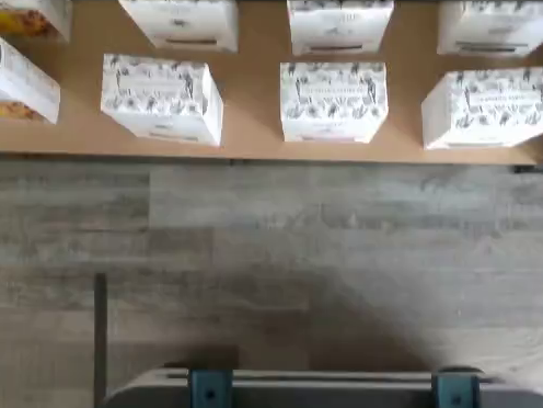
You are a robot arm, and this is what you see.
Do you have the grey wood floor in sight?
Answer:
yep
Which one is more in the foreground, the point at [135, 301] or the point at [483, 124]?
Answer:
the point at [483, 124]
How far is the point at [286, 224] from the point at [89, 245]?
Answer:
Just about 0.304 m.
